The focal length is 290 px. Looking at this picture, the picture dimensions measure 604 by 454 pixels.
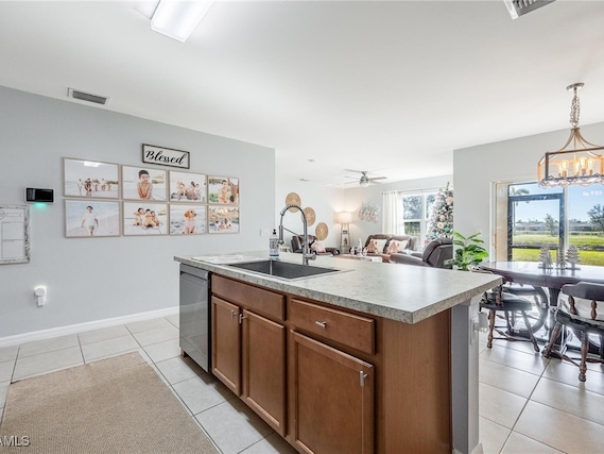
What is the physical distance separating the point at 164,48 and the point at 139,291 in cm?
271

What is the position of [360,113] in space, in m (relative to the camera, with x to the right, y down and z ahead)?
(0.68, -1.32, 3.37)

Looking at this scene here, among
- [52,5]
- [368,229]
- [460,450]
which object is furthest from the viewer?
[368,229]

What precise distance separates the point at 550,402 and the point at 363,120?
10.2ft

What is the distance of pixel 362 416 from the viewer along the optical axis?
1.10 meters

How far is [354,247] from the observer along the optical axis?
8.59m

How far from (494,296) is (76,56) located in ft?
13.6

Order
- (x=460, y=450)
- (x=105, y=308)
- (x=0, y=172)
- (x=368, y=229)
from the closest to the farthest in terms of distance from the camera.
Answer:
(x=460, y=450) < (x=0, y=172) < (x=105, y=308) < (x=368, y=229)

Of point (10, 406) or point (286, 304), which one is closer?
point (286, 304)

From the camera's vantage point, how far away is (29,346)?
9.03 ft

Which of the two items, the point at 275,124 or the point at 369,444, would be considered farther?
the point at 275,124

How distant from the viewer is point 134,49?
213 cm

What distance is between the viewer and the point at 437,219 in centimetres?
696

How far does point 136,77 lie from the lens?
2.52 m

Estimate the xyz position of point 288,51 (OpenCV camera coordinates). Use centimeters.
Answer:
(-11, -133, 218)

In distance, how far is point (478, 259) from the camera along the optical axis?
14.2ft

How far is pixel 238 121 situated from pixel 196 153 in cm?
81

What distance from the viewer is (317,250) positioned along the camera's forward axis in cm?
790

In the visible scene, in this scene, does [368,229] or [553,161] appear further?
[368,229]

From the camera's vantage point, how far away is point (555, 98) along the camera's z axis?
2995 millimetres

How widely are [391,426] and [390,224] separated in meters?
7.78

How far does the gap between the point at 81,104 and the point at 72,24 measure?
1.52 metres

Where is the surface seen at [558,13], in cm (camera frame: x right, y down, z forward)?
(159, -132, 182)
